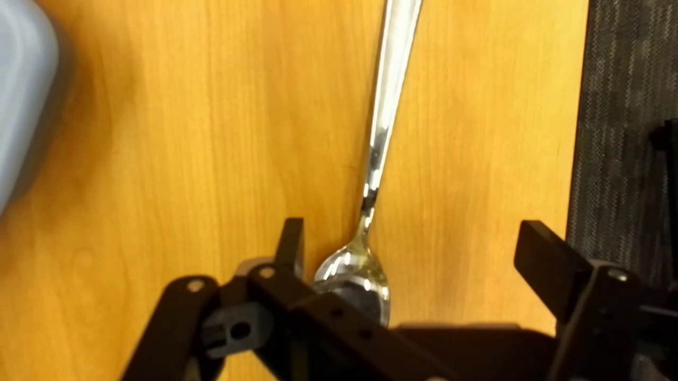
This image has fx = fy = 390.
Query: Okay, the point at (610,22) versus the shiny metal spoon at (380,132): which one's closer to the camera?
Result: shiny metal spoon at (380,132)
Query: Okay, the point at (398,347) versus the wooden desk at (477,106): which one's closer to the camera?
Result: point at (398,347)
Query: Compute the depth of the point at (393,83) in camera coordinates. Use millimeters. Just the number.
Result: 186
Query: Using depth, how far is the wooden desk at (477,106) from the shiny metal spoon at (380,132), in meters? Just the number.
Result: 0.049
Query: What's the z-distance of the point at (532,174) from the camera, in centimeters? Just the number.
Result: 19.5
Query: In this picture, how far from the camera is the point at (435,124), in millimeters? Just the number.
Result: 190
